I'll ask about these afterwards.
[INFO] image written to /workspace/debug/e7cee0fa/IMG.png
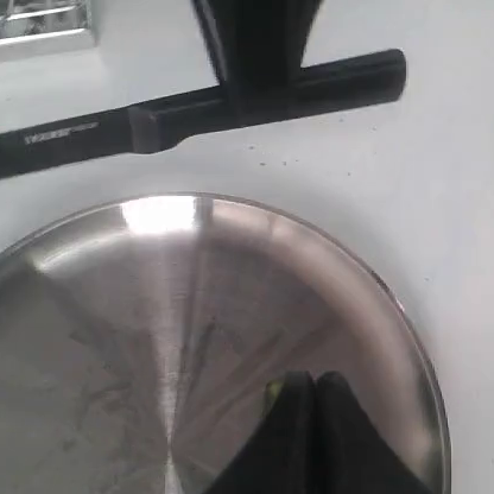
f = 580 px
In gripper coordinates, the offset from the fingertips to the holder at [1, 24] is 196 mm left, 80 mm up and 302 mm forward.
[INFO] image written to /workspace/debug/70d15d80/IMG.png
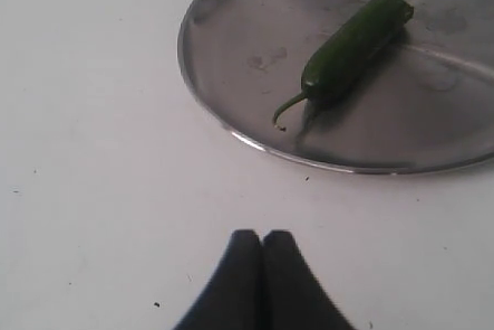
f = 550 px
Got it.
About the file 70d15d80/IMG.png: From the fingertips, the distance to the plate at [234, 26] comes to 301 mm.
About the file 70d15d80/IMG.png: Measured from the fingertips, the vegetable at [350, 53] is 236 mm away.
